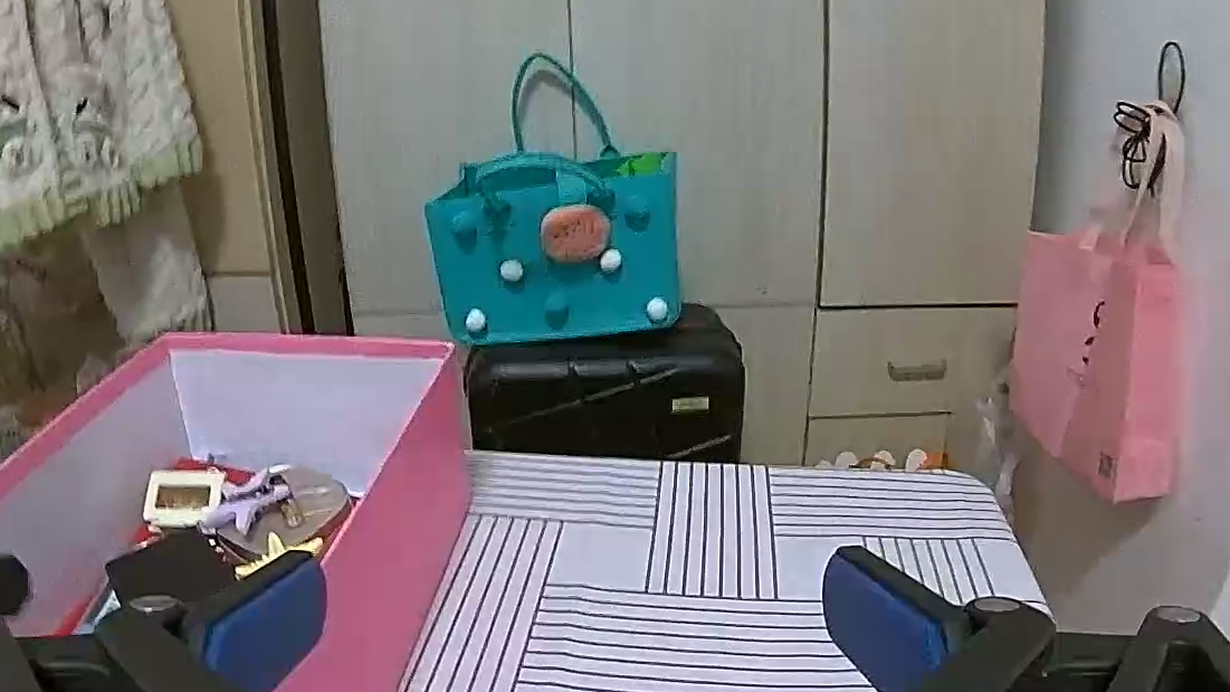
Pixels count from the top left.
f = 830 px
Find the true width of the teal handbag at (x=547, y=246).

11.9 in

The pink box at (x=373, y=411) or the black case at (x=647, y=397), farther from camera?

the black case

